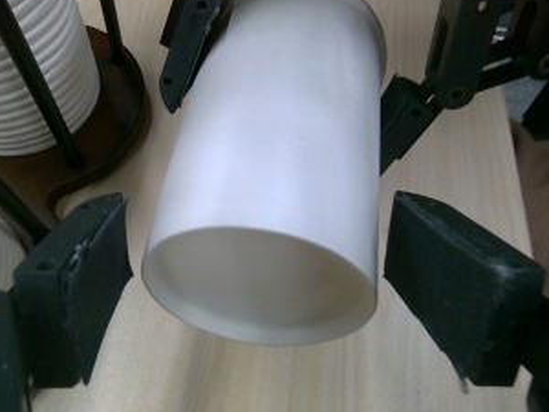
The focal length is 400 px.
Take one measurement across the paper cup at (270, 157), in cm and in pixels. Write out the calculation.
Actual size ≈ 5.1 cm
Opposite edges: (173, 154), (378, 162)
Apparent size = sqrt((378 - 173)^2 + (162 - 154)^2) = 205 px
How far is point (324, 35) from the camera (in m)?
0.109
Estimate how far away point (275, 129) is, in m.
0.089
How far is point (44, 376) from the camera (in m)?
0.070
